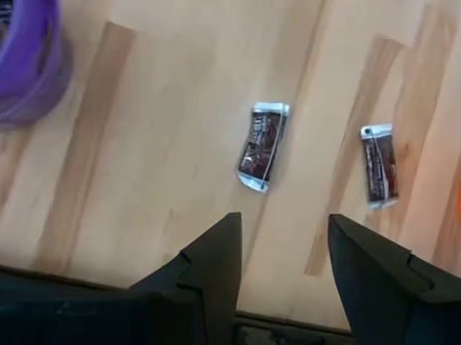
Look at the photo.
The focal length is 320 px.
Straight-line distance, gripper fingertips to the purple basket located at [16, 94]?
15.9 cm.

